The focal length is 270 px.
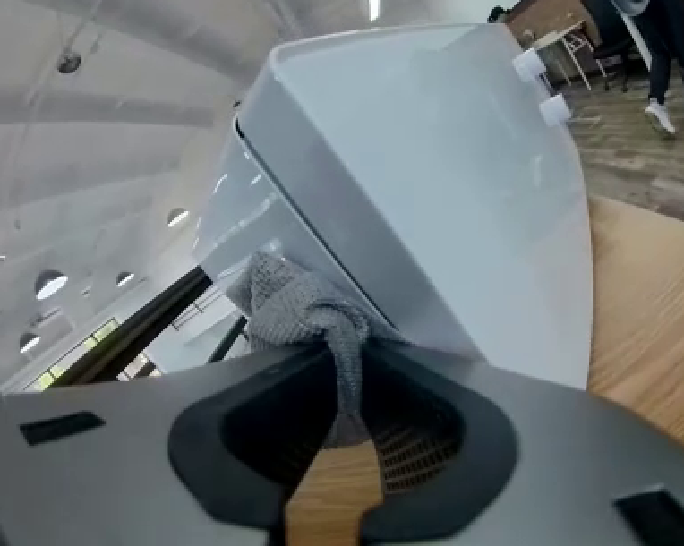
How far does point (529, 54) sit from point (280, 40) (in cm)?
539.9

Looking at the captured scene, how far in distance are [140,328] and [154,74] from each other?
4270mm

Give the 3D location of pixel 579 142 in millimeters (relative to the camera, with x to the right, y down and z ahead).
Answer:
(2065, -1018, 1668)

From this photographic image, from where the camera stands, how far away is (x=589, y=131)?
63.55 inches

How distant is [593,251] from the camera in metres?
0.233

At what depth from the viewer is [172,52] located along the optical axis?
2.599 meters

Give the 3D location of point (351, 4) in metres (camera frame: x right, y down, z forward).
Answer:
(0.125, -4.799, 3.389)

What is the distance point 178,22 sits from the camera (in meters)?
2.125

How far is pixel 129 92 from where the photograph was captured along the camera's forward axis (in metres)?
2.790

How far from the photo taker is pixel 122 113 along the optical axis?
3083mm

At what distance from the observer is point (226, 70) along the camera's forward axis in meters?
3.739

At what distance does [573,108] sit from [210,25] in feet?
15.666

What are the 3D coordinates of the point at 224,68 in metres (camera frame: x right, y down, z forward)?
(-2.123, -3.416, 3.635)

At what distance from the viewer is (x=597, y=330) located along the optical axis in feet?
0.599

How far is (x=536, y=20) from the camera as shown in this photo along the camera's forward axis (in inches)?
79.79
